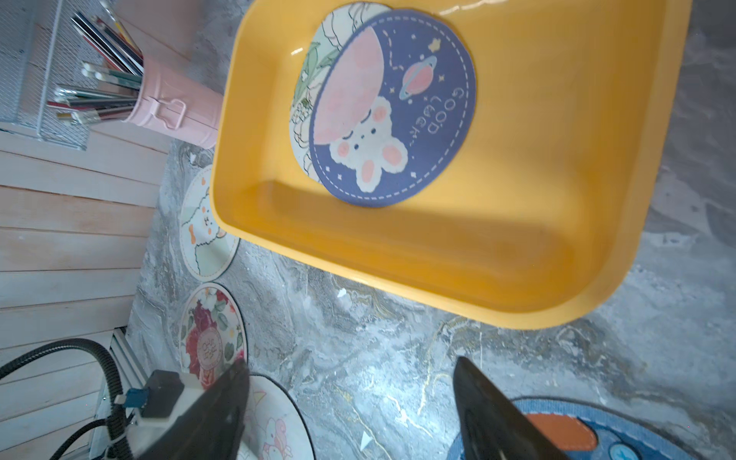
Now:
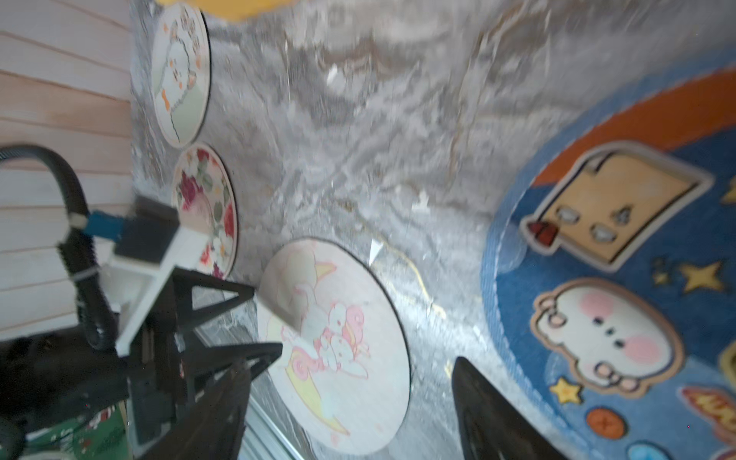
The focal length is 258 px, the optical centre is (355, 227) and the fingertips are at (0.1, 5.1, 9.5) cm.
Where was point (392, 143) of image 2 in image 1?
[383, 365]
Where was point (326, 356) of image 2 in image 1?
out of view
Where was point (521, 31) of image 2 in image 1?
[466, 334]
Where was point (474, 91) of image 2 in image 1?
[438, 356]
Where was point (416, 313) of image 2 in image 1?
out of view
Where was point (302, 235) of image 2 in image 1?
[306, 403]
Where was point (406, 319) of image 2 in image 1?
out of view
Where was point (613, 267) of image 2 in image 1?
out of view
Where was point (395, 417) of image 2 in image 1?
out of view
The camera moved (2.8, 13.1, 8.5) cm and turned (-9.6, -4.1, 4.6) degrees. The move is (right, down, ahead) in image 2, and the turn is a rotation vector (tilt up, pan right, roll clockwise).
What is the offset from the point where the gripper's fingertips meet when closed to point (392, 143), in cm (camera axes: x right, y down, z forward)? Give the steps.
In image 1: (383, 365)
Lens distortion: small, but non-square pixels can throw off triangulation
Estimated depth ≈ 17.7 cm
Right of the camera ≈ 2.6 cm
Down from the camera ≈ -5.4 cm
Offset = (right, down, depth) - fingertips = (2.6, -5.4, 17.7) - (0.1, 5.1, 9.5) = (2.5, -10.5, 8.2) cm
Between the fingers? no
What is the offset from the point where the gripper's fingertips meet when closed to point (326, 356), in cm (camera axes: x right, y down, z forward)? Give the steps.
In image 1: out of view, so can't triangulate
Estimated depth ≈ 23.4 cm
Right of the camera ≈ -2.6 cm
Down from the camera ≈ 10.9 cm
Offset = (right, down, depth) - fingertips = (-2.6, 10.9, 23.4) - (0.1, 5.1, 9.5) = (-2.7, 5.8, 13.9) cm
Between the fingers? no
